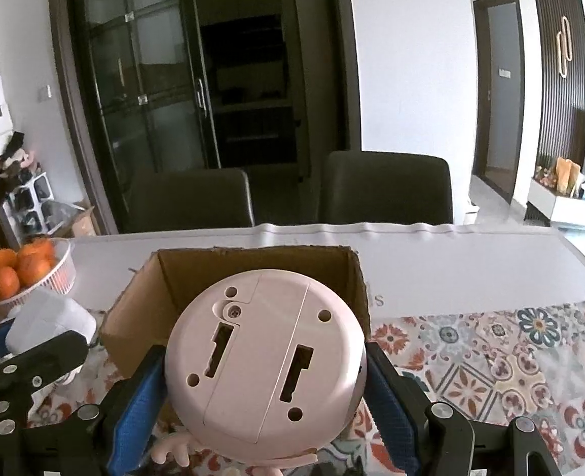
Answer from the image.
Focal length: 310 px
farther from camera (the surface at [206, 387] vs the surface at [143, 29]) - the surface at [143, 29]
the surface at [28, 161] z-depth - 1.40 meters
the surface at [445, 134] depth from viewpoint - 1.35 meters
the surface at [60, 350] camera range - 0.11 meters
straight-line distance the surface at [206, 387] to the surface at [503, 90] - 3.90 meters
